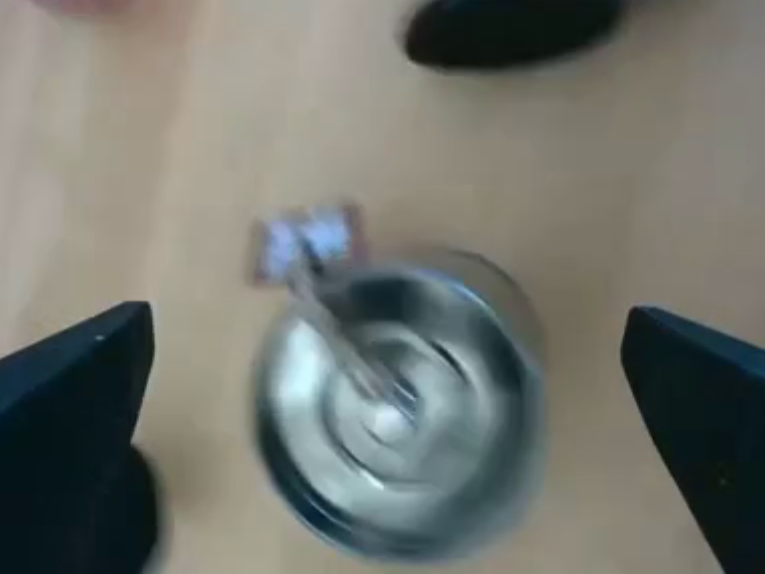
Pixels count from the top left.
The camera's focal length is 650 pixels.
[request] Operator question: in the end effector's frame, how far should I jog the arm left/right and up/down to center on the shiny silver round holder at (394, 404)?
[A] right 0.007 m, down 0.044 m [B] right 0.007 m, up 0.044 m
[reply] A
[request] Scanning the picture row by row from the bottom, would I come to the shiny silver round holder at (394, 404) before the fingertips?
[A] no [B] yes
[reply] B
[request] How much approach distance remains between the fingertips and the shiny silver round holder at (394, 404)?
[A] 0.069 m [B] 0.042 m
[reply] B
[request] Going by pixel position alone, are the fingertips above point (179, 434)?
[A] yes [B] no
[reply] A
